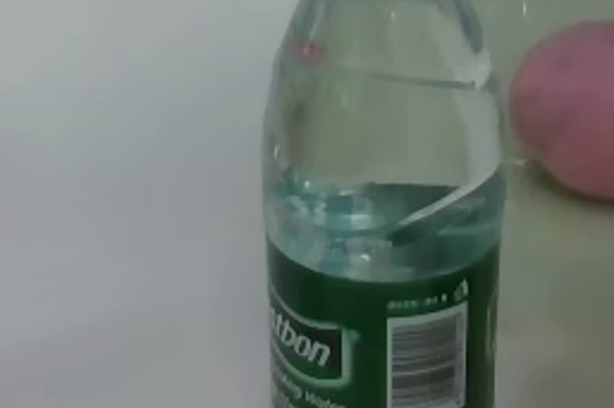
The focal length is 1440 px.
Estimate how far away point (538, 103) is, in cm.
51.3
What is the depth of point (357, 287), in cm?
34.2
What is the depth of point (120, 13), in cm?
70.4
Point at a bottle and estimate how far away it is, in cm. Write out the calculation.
Location: (383, 125)
Edge pixels: (263, 186), (502, 186)
Span in the image = 502 - 263 = 239 px
True span: about 5.7 cm
Depth = focal length * true span / span in the image = 1440 * 5.7 / 239 = 34.3 cm
